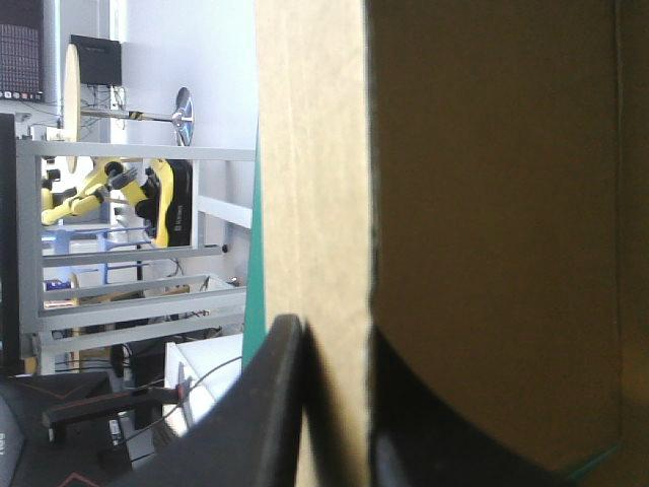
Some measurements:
In this image, the depth of the point at x=157, y=217 is roughly 2.53 m.
The point at x=104, y=131 and the point at x=157, y=217 sit about 1.84 m from each other.
Going straight from the point at x=222, y=96 to the point at x=177, y=188 covers 0.50 m.
The distance from the camera to the point at x=215, y=66 is 2.51 m.
In camera coordinates, the point at x=222, y=96 has a depth of 2.45 m.
